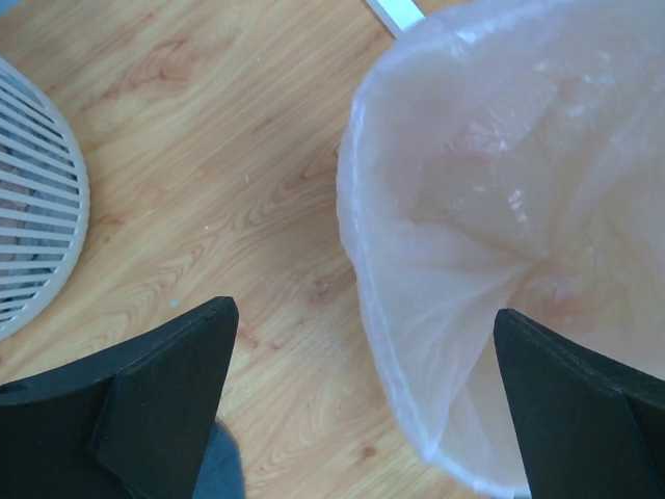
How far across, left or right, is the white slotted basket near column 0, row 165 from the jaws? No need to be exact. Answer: 26 centimetres left
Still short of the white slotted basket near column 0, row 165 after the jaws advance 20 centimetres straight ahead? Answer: No
